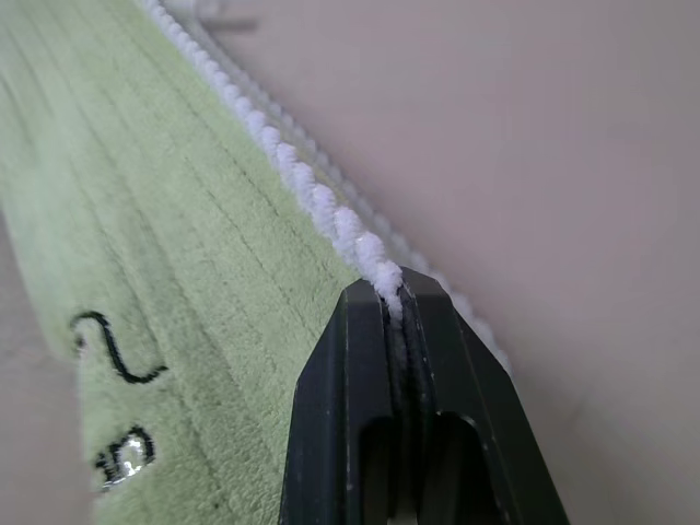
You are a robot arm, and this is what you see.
- pixel (173, 383) z distance from camera: 9.5 cm.
- distance between the edging at (318, 201) and pixel (111, 283): 6.0 cm.
- sensor-to-edging at (318, 201) distance: 10.4 cm.
- true distance pixel (349, 281) to pixel (173, 383): 4.5 cm.
